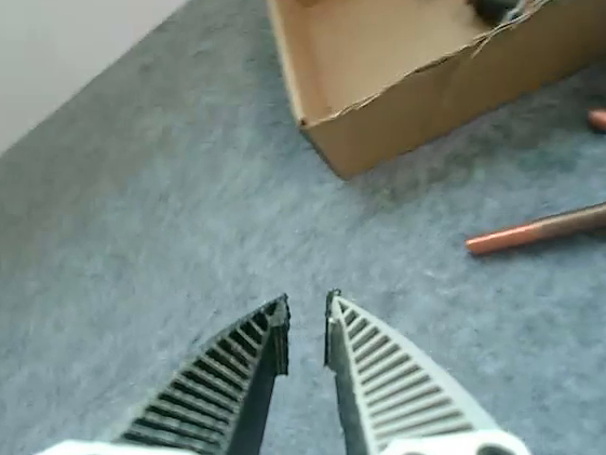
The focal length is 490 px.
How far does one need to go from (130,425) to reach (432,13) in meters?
0.275

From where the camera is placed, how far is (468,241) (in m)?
0.208

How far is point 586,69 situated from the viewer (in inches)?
8.81

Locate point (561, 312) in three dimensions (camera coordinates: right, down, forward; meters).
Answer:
(0.099, 0.033, 0.184)

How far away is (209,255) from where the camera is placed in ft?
0.938

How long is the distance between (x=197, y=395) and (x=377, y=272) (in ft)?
0.481

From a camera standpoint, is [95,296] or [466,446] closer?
[466,446]

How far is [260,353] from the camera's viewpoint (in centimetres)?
10.8

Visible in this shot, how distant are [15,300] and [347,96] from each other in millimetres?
275

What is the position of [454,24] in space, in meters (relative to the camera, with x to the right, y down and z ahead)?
(0.084, -0.113, 0.272)

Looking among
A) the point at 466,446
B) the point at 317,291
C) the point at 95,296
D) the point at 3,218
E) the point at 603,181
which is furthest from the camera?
the point at 3,218

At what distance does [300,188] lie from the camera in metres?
0.276

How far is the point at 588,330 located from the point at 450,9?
191 millimetres

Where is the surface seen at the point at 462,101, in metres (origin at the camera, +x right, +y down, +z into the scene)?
(0.075, -0.059, 0.228)

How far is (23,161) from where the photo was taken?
1.452 feet

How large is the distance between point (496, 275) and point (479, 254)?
1.2cm

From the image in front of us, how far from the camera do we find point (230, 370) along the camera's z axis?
10.1 centimetres

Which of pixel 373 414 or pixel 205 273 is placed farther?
pixel 205 273

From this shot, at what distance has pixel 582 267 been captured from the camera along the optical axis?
0.188 meters

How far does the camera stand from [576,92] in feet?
0.725

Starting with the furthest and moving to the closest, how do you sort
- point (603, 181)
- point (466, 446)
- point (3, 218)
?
point (3, 218), point (603, 181), point (466, 446)

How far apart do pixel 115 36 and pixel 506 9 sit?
1.078 ft

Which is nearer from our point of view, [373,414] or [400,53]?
[373,414]
